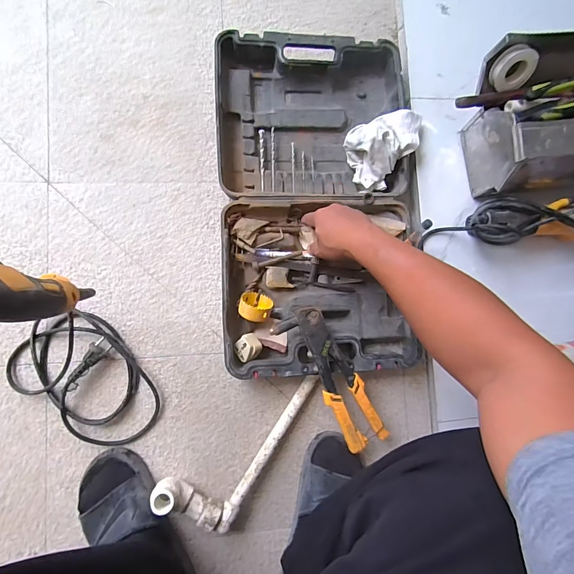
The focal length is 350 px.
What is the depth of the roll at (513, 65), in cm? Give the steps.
Endpoints: (531, 47), (494, 90)
True size ≈ 9.5 cm
Size in the image = √((531 - 494)² + (90 - 47)²) = 57 px
Distance = focal length × true size / size in the image = 350 × 9.5 / 57 = 58.3 cm
